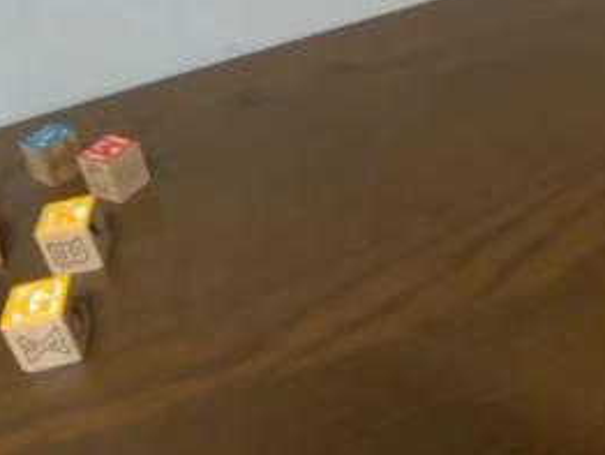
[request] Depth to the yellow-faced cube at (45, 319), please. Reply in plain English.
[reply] Roughly 34.7 cm.
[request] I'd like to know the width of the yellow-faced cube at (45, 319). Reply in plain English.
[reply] Around 3.7 cm, I'd say.
